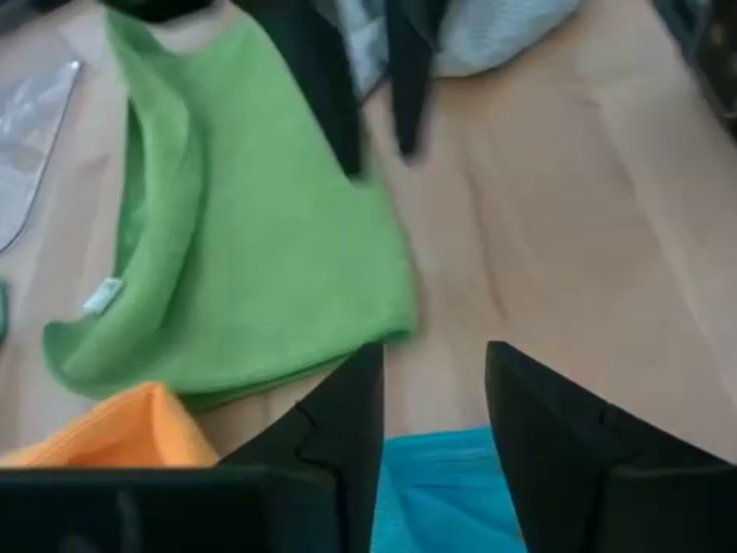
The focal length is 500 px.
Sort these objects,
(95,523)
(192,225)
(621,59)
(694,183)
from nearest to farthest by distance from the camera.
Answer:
(95,523) < (694,183) < (621,59) < (192,225)

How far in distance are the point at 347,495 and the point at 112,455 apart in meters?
0.174

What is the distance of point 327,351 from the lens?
0.737 ft

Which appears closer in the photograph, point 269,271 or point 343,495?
point 343,495

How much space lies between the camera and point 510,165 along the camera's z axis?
0.237 meters

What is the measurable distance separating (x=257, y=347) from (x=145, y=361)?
5.9 centimetres

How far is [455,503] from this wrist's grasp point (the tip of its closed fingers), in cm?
8.2

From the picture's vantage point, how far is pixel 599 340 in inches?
7.24

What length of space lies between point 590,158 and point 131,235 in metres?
0.274

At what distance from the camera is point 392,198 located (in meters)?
0.257

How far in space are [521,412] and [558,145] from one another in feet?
0.600

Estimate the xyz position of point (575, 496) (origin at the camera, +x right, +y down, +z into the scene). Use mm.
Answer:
(28, 30, 65)

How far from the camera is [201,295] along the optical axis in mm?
269

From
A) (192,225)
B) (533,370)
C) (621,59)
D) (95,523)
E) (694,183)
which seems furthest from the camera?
(192,225)

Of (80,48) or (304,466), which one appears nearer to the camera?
(304,466)

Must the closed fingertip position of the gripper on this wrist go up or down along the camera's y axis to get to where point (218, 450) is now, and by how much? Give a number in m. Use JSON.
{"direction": "down", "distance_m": 0.059}

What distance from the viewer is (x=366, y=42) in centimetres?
29.9

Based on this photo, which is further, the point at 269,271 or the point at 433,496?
the point at 269,271

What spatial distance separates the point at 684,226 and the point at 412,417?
0.132 m

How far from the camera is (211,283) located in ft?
0.892

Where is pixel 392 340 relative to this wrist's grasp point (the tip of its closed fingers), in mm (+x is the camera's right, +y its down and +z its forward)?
(-4, 8, 111)

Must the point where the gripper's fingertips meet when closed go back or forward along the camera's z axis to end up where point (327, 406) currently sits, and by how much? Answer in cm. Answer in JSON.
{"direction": "back", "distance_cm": 3.5}

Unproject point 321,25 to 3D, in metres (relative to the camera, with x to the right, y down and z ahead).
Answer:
(-0.014, -0.074, 0.147)

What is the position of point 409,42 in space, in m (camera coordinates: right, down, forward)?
(0.011, -0.062, 0.131)

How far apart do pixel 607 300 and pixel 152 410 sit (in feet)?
0.622

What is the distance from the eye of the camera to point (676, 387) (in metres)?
0.167

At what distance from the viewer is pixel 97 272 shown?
32.4 cm
